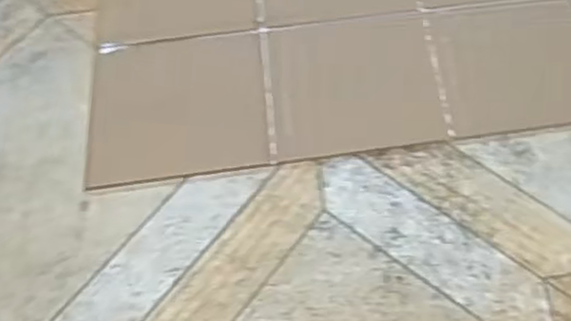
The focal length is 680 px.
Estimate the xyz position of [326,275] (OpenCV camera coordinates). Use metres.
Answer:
(0.024, 0.063, 0.385)

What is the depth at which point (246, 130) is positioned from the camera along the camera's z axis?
1.395 feet

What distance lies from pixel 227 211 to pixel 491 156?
0.526 ft

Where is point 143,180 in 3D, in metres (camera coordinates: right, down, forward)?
(-0.082, 0.011, 0.423)

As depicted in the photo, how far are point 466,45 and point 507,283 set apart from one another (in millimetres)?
159

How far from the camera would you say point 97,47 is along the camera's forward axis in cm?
46.8

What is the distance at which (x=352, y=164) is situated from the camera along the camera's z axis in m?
0.412

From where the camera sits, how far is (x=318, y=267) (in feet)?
1.272

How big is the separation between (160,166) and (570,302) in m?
0.248

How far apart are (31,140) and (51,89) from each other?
0.037 m

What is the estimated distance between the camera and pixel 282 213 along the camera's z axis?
404mm

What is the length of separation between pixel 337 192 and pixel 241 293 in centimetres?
7.8

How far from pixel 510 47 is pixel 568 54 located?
38 mm

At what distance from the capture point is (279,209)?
40.5 cm

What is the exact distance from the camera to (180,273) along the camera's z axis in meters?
0.397

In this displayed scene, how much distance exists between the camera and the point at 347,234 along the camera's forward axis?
394 mm

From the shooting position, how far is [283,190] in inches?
16.12

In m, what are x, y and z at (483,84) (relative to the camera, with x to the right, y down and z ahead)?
(0.127, -0.048, 0.423)

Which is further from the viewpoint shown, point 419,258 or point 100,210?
point 100,210
